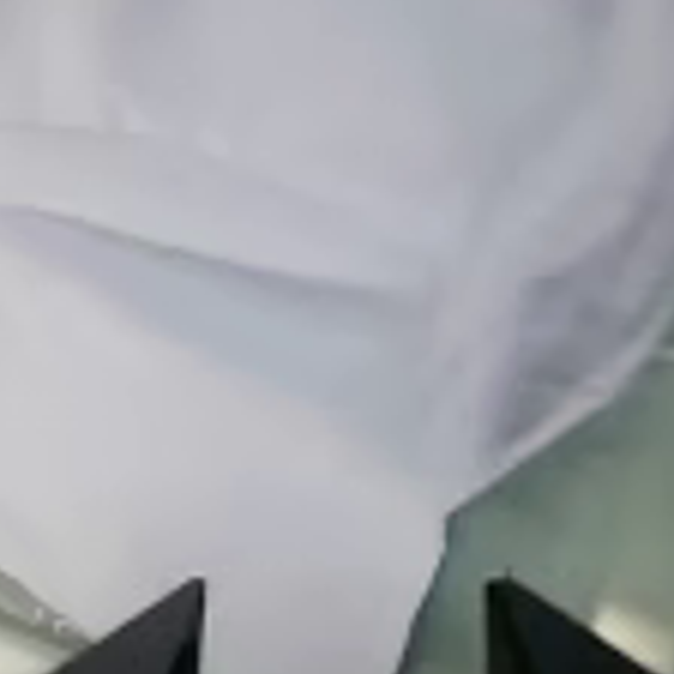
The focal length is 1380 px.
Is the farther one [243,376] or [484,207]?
[243,376]

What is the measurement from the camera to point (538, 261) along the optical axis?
0.20 meters

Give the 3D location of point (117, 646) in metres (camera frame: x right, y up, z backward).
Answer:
(-0.027, -0.037, -0.166)

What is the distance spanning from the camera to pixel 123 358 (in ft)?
0.92

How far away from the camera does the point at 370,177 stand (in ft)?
0.69

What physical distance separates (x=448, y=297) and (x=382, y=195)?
1.9 centimetres

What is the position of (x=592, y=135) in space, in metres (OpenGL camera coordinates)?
(0.034, 0.026, -0.181)

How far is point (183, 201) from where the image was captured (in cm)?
24.0

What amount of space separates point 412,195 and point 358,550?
0.295ft

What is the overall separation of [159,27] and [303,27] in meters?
0.03

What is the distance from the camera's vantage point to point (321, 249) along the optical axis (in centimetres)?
22.6

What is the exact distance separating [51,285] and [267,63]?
0.09 meters

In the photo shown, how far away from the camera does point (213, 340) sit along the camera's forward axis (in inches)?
10.16

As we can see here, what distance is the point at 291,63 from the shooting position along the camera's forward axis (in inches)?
8.10

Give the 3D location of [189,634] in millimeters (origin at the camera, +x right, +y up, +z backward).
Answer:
(-19, -38, -175)

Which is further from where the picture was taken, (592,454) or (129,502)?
(129,502)

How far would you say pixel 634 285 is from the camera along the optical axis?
0.628ft

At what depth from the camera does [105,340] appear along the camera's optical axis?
0.919ft

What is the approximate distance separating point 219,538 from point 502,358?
0.11m

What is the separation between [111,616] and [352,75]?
20.1cm
